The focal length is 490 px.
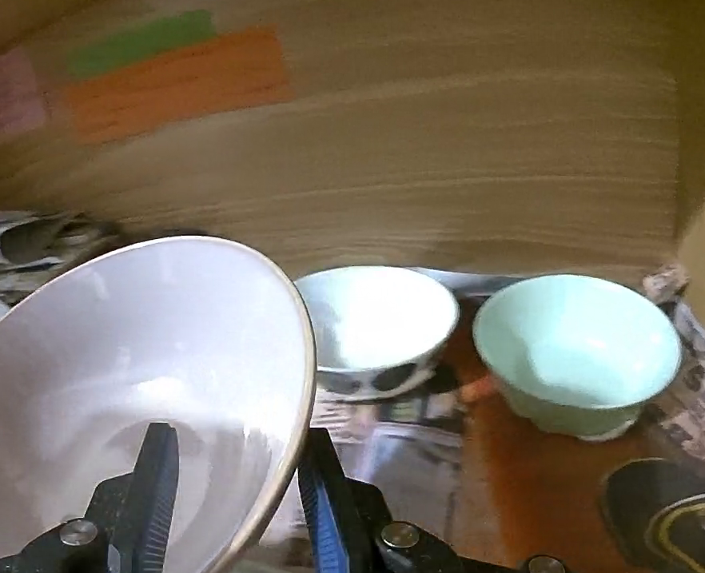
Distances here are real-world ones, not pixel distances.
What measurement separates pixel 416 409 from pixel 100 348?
219 mm

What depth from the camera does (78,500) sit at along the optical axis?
14.2 centimetres

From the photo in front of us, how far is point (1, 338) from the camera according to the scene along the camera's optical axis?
0.161 meters

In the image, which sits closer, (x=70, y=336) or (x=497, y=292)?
(x=70, y=336)

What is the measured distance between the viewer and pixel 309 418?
10.5cm

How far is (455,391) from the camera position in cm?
33.7

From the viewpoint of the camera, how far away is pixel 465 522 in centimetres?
24.5

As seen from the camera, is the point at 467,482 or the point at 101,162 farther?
the point at 101,162

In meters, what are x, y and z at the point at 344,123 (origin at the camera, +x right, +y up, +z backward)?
(-0.002, 0.124, -0.364)

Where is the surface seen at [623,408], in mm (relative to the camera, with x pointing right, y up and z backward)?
(155, -62, -240)

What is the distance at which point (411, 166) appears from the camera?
0.374m

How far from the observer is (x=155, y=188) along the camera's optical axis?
41.2 cm

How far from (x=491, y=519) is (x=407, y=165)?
0.833 feet

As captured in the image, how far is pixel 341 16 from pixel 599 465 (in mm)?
339

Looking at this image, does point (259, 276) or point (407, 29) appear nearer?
point (259, 276)

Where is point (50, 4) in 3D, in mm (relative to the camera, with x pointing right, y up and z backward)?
(-214, 227, -283)

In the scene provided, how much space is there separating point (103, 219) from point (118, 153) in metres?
0.074

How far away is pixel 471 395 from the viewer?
0.333 metres

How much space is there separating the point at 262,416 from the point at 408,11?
300mm

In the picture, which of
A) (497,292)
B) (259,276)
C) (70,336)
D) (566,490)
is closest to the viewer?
(259,276)

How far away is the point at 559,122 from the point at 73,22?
40.2 centimetres

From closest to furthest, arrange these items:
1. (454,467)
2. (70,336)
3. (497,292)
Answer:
(70,336), (454,467), (497,292)

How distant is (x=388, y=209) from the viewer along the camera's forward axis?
1.295ft
